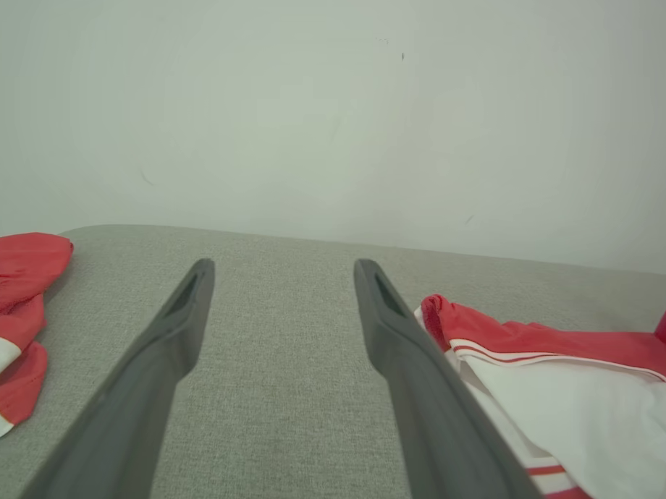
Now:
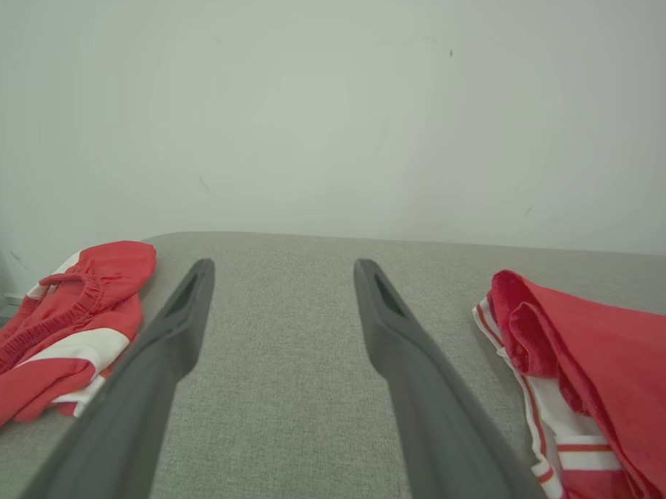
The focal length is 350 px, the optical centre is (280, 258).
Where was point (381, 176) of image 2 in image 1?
[328, 177]
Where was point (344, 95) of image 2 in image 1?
[293, 90]
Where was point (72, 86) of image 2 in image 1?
out of view
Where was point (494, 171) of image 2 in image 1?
[437, 178]
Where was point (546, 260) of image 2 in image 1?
[480, 269]
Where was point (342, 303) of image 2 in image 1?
[274, 309]
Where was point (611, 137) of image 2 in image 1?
[545, 152]
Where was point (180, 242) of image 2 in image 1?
[106, 236]
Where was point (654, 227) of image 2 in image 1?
[579, 239]
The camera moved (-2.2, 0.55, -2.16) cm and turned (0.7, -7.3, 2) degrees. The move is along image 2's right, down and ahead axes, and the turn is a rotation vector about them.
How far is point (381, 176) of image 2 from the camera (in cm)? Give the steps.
Match in image 1: (328, 177)
Lens distortion: small
With the camera's turn undone = (328, 177) rotated by (-0.7, 7.3, -2) degrees = (371, 177)
Disparity in x = 371 - 381 = -10 px
Pixels from centre = 371 - 280 = 91 px
Depth = (focal length · move right - pixels from centre · move ahead) / disparity = (350 · (-2.2) - 91 · (-2.16)) / (-10) = (-770 - (-196.56)) / (-10) = -573.44 / (-10) = 57.3 cm
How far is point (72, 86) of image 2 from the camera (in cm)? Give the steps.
Match in image 1: out of view, so can't triangulate
Depth ≈ 56.8 cm
